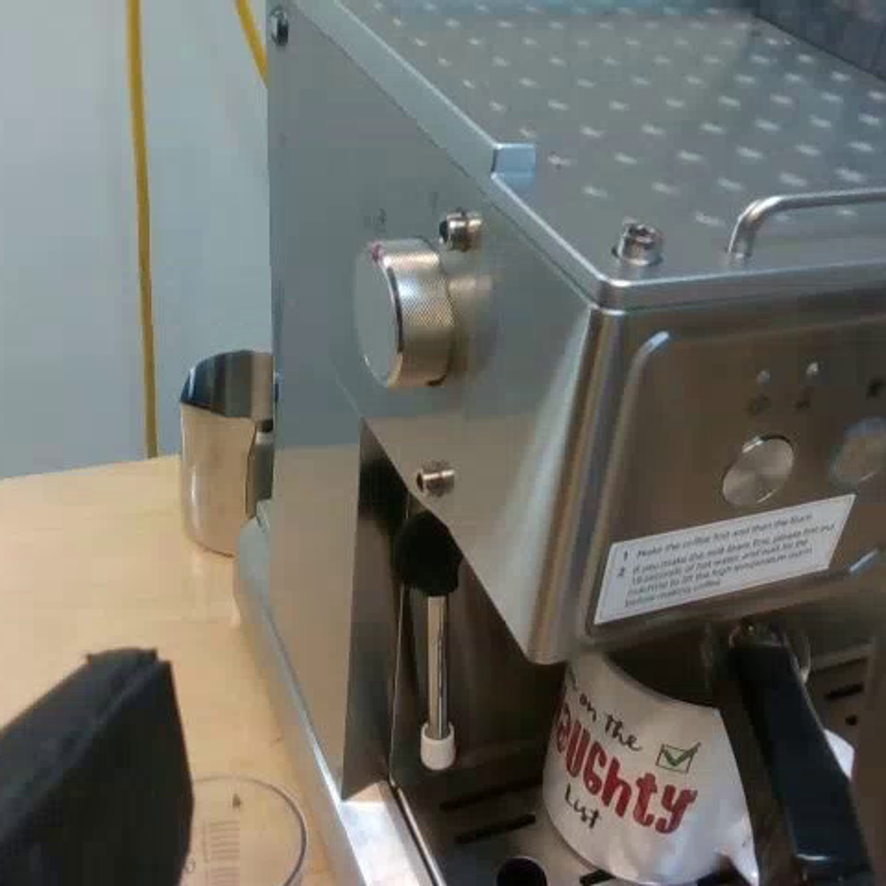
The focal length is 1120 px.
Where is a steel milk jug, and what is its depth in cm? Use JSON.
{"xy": [227, 443], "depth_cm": 57.6}
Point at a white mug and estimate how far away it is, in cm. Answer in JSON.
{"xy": [634, 785], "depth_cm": 38.3}
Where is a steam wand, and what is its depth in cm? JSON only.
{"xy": [432, 665], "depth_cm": 39.0}
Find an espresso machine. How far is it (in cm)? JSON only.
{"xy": [680, 370], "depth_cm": 22.1}
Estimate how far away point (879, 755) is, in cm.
11.4
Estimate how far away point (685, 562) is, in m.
0.259
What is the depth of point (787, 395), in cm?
24.0
